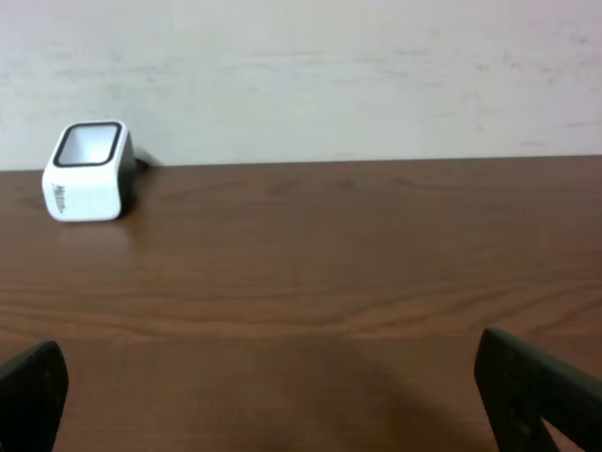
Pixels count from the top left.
In terms of distance to the camera, which is greater: pixel (596, 207) or pixel (58, 418)?
pixel (596, 207)
In terms of distance to the camera, which is greater: pixel (0, 188) or pixel (435, 386)?
pixel (0, 188)
How far away does pixel (197, 106) sit from the point where this was shot? In m, please. No need to be exact. Number only.
0.55
Based on this photo, what's the distance between pixel (282, 177) and pixel (573, 39)? In m, please. No need to be exact. Number only.
0.41
What is the Euclidean distance between pixel (435, 386) and pixel (58, 418)? In m, please. No need to be exact. Number only.
0.26
